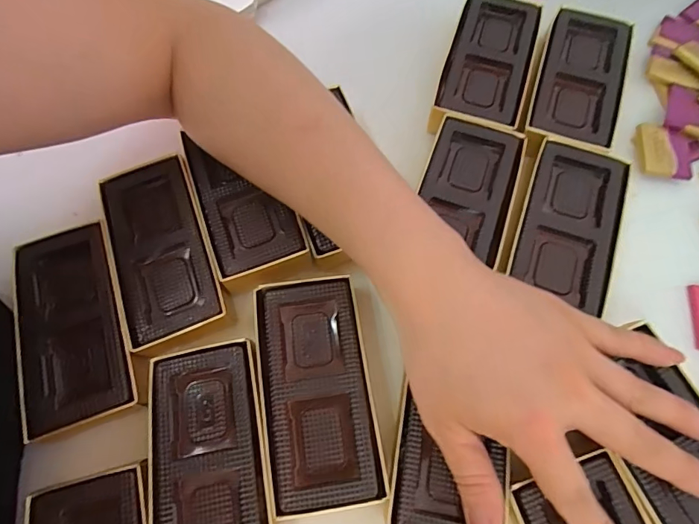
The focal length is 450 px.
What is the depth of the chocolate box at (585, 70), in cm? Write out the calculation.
Edge pixels: (596, 15), (568, 138)
True span ≈ 9.0 cm
Apparent span = √((596 - 568)² + (138 - 15)²) = 126 px
Distance from the camera = focal length × true span / apparent span = 450 × 9.0 / 126 = 32.1 cm
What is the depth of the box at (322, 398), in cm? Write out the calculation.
Edge pixels: (303, 280), (333, 511)
True span ≈ 13.1 cm
Apparent span = √((333 - 303)² + (511 - 280)²) = 233 px
Distance from the camera = focal length × true span / apparent span = 450 × 13.1 / 233 = 25.3 cm
